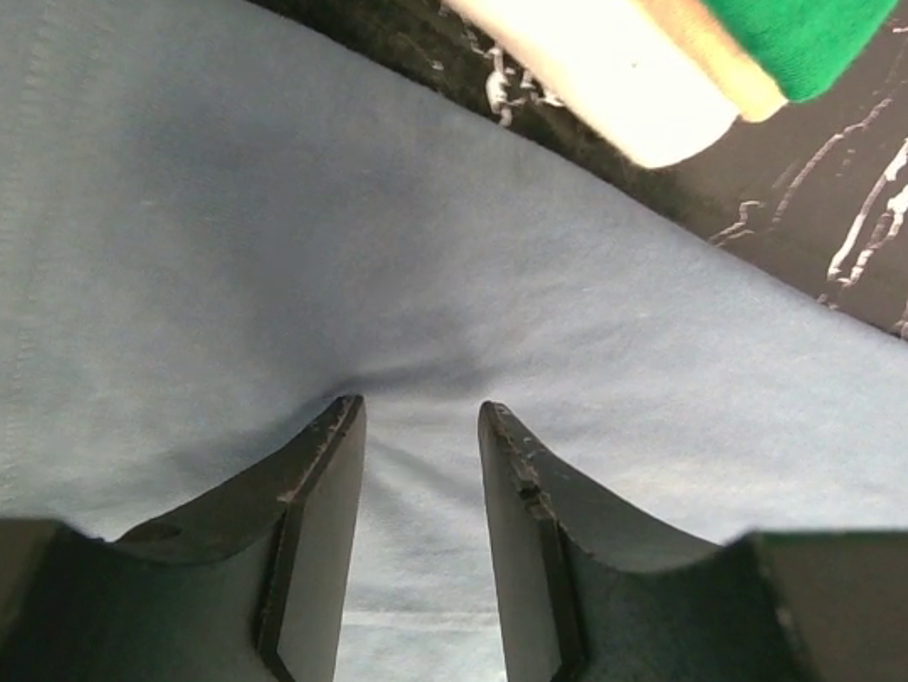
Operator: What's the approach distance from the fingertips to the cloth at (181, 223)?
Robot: ~0.013 m
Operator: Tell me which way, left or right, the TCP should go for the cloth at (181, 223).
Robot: Left
